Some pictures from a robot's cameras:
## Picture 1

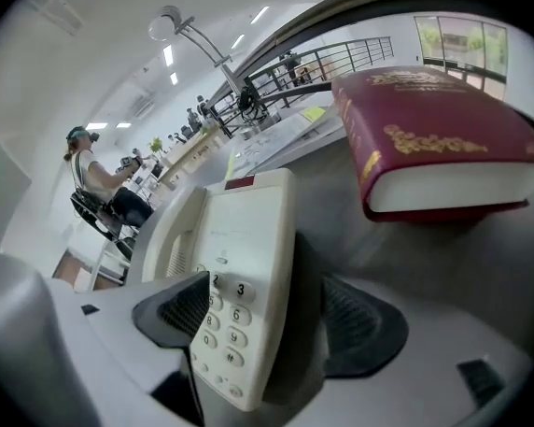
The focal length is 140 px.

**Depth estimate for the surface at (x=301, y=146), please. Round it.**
Approximately 23 cm.

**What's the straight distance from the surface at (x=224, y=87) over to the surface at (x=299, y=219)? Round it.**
Approximately 128 cm.

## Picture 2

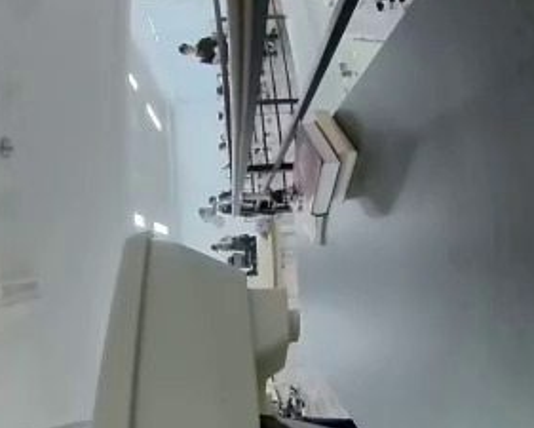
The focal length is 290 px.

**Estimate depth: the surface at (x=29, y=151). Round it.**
Approximately 295 cm.

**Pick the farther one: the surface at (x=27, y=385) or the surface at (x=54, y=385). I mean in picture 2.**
The surface at (x=54, y=385).

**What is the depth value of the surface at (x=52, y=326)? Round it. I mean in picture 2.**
Approximately 270 cm.

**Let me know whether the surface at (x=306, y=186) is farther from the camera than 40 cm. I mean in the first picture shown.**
Nope.

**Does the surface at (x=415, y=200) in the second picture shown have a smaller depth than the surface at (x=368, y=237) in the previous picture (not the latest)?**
Nope.

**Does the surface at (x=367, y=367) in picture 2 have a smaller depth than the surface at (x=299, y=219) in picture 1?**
Nope.

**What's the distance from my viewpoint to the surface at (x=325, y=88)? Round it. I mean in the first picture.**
Approximately 38 cm.

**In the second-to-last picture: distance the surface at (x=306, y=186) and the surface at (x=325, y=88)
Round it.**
Approximately 47 cm.

